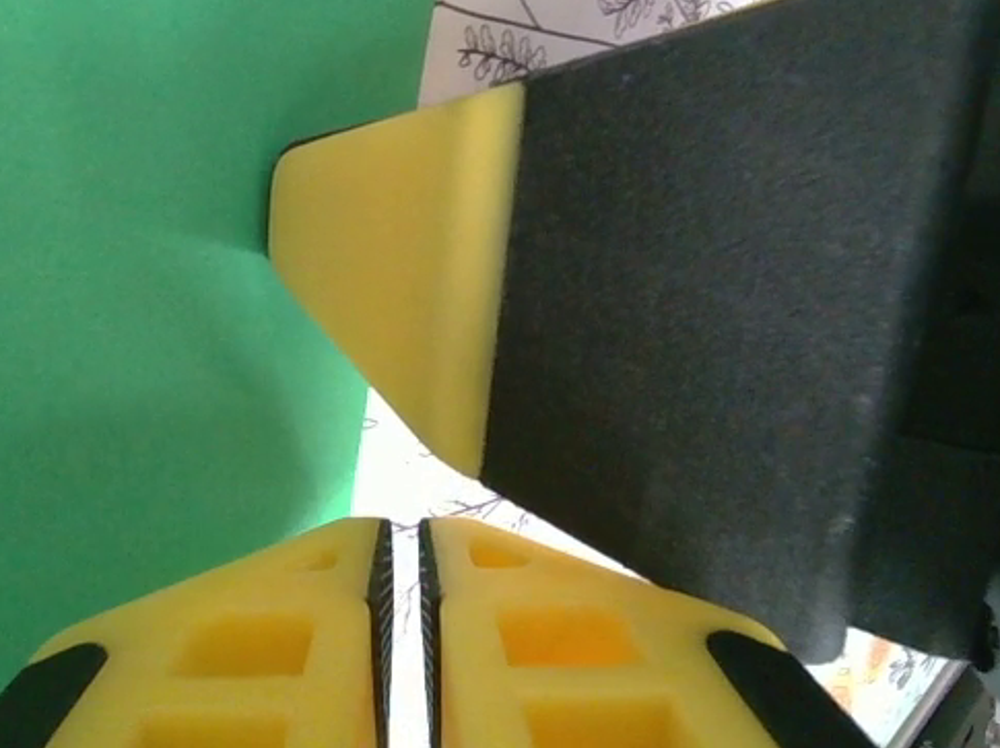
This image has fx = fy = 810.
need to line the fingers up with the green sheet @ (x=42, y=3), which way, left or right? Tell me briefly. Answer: Left, as far as I can tell.
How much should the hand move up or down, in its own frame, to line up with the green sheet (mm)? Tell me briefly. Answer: A correction of 60 mm up.
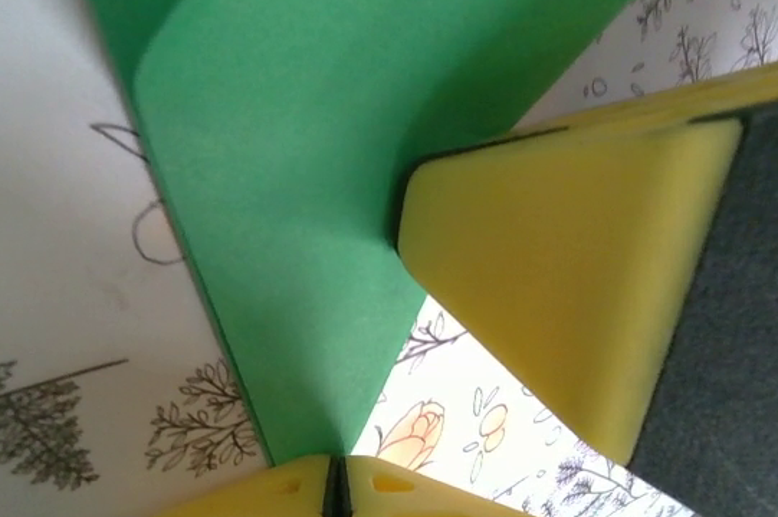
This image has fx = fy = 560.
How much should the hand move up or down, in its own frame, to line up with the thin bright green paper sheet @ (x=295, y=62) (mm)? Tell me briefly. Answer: A correction of 66 mm up.
